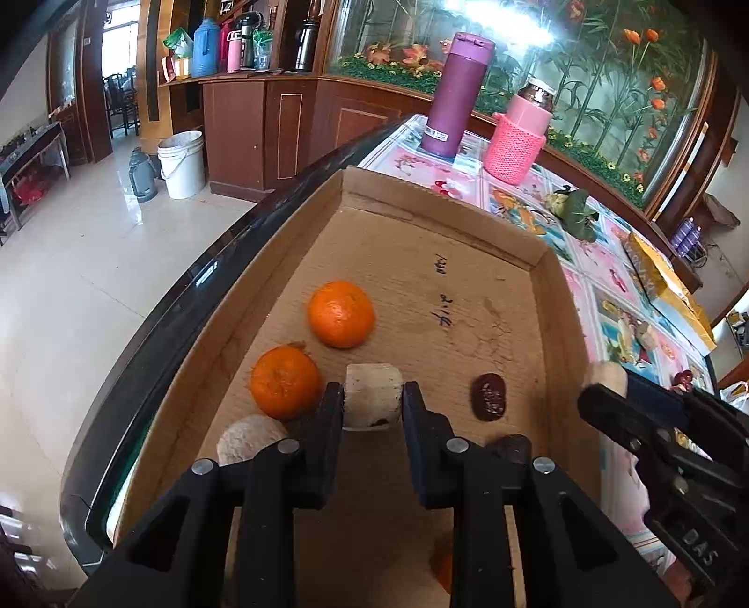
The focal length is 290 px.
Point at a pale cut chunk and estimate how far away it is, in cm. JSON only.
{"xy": [373, 394], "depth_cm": 11.3}
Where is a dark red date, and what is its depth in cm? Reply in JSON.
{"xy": [489, 396], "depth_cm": 14.1}
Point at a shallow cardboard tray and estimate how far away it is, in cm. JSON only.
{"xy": [467, 289], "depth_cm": 21.0}
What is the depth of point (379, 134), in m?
0.384
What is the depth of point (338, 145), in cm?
123.3
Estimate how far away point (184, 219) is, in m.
1.273
